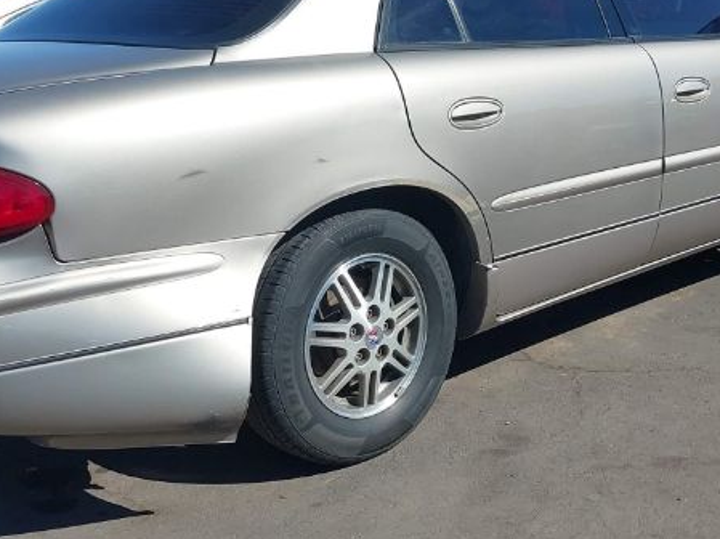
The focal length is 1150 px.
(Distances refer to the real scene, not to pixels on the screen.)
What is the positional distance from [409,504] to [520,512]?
0.99 ft

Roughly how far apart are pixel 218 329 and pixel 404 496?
76 cm

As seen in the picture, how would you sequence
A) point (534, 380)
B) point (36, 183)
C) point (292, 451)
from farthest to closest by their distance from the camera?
point (534, 380) → point (292, 451) → point (36, 183)

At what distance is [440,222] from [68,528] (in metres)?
1.42

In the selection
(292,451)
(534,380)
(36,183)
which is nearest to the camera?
(36,183)

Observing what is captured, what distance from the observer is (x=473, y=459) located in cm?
347

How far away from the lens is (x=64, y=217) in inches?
105

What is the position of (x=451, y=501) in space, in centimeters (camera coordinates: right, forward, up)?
(25, 321, -64)

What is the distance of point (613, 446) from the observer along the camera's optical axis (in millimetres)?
3525

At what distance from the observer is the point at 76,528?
313cm

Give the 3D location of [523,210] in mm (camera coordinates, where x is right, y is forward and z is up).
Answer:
(513, 3655, 185)

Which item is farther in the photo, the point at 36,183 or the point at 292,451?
the point at 292,451

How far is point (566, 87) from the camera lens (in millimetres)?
3759

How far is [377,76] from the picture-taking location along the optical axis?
3.26m

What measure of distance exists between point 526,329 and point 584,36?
1257mm

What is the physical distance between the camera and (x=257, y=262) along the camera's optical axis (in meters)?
2.97

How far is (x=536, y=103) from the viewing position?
3651mm

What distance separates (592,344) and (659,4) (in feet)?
4.28

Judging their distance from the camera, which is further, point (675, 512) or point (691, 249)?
point (691, 249)

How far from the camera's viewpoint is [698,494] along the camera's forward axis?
320cm

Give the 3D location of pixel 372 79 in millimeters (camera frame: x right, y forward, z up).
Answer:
(35, 3245, 535)

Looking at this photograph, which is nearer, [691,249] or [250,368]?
[250,368]

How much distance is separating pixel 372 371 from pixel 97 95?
115 cm
